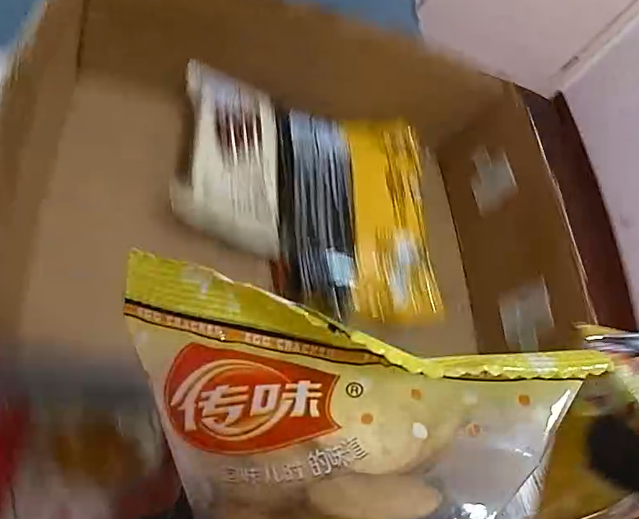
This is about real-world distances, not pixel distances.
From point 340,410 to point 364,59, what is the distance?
30.7 centimetres

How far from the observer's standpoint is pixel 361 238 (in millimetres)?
332

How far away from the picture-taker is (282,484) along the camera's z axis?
0.266 feet

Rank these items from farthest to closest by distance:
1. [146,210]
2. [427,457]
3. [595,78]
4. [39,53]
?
[595,78] → [146,210] → [39,53] → [427,457]

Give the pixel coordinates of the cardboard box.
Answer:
[43, 173]

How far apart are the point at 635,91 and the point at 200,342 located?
86.08 inches

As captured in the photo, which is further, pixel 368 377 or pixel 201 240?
pixel 201 240

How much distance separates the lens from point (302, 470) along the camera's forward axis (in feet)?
0.266

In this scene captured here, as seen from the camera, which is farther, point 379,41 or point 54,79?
point 379,41

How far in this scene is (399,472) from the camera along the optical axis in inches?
3.08

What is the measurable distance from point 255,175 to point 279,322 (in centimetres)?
23.2

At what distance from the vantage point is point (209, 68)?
328mm

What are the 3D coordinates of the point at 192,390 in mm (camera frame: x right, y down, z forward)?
(-24, 24, 92)

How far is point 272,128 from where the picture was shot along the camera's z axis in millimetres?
345

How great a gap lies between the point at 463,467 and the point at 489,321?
307 mm

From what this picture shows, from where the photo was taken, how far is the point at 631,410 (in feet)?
0.578

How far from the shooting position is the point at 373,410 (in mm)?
83

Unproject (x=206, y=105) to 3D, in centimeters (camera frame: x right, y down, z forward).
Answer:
(-7.0, -9.9, 30.7)
